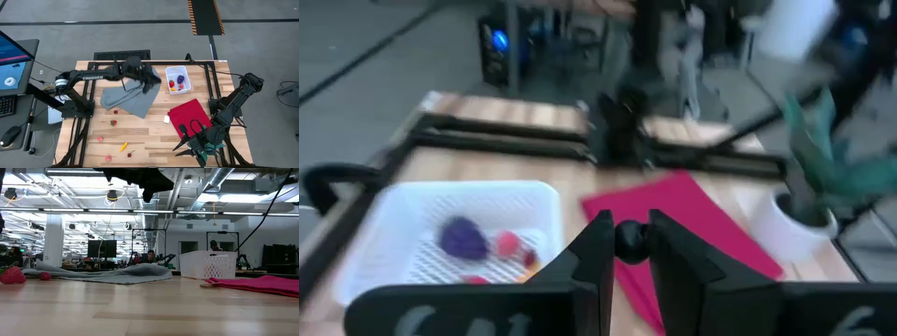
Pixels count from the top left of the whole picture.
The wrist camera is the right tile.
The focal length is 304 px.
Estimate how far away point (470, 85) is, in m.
2.378
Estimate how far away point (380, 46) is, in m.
2.647
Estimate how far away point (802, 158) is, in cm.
38.1
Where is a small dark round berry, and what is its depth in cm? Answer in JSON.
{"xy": [632, 240], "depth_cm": 10.1}
